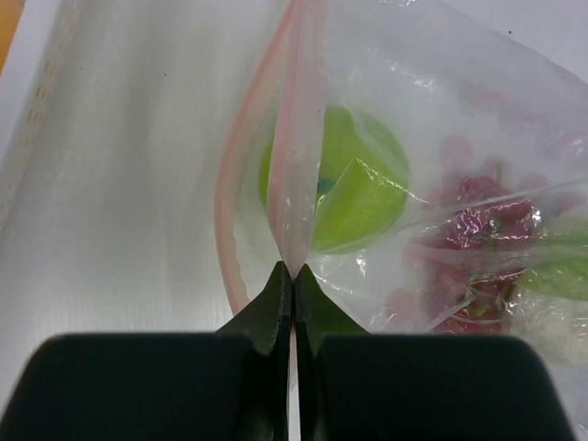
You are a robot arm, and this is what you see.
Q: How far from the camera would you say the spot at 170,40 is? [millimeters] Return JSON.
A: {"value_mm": 207}
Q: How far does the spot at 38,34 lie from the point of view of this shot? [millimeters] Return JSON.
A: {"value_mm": 119}
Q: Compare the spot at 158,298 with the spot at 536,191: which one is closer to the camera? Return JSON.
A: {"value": "spot at 158,298"}
